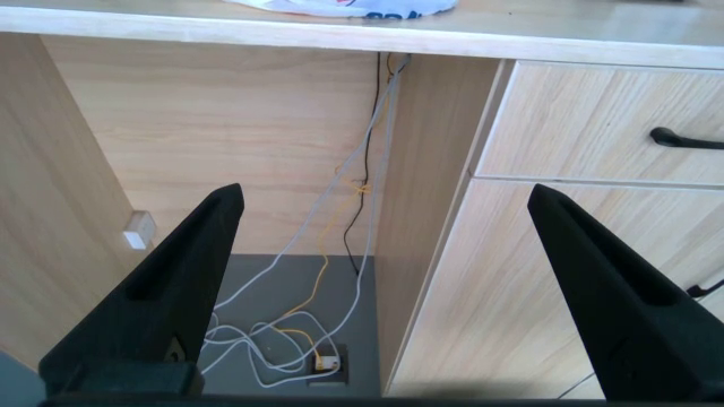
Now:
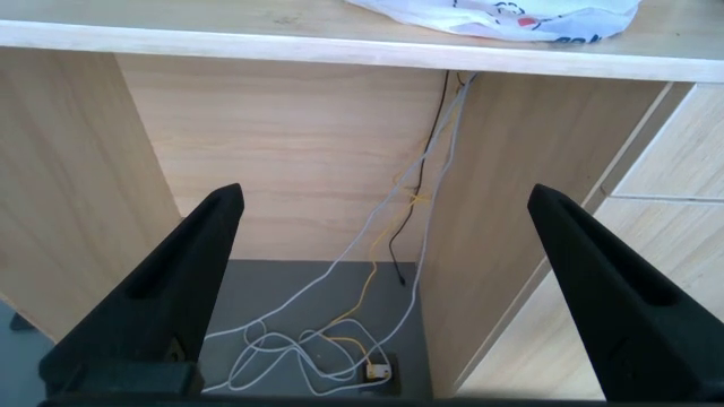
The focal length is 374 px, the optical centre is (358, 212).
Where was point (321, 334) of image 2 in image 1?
[273, 326]
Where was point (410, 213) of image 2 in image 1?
[360, 206]
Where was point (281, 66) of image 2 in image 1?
[213, 57]
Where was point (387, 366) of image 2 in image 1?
[336, 358]
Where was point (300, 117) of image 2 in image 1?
[239, 108]
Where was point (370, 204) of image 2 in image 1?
[320, 196]
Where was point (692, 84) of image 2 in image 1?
[514, 61]
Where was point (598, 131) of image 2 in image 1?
[466, 113]
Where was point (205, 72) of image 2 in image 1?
[138, 64]
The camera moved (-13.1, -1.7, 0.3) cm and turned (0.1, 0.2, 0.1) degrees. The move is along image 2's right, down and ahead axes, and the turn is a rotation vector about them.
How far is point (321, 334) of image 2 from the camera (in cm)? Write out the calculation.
Same point in image 1: (273, 326)
Lens distortion: small
Corrected for the turn = (273, 326) rotated by (-0.1, -0.2, -0.1) degrees = (272, 327)
Parallax in x = 272 - 321 = -49 px
Pixels from centre = 272 - 358 = -86 px
Depth = (focal length × move right - pixels from centre × move ahead) / parallax = (374 × (-13.1) - (-86) × 0.3) / (-49) = (-4899.4 - (-25.8)) / (-49) = -4873.6 / (-49) = 99.5 cm
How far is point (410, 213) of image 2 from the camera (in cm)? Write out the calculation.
Same point in image 1: (360, 206)
Lens distortion: small
Corrected for the turn = (360, 206) rotated by (-0.1, -0.2, -0.1) degrees = (359, 207)
Parallax in x = 359 - 410 = -51 px
Pixels from centre = 359 - 358 = 1 px
Depth = (focal length × move right - pixels from centre × move ahead) / parallax = (374 × (-13.1) - 1 × 0.3) / (-51) = (-4899.4 - 0.3) / (-51) = -4899.7 / (-51) = 96.1 cm
